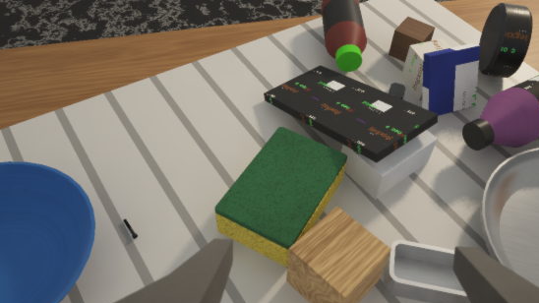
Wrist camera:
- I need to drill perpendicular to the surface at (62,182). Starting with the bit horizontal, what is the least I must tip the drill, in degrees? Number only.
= 30
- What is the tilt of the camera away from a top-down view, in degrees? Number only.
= 41
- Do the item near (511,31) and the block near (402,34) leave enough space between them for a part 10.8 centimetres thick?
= no
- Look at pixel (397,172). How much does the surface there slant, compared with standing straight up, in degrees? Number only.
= 1
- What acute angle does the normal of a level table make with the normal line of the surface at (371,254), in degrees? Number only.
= 0
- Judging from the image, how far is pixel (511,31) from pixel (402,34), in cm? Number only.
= 12.2
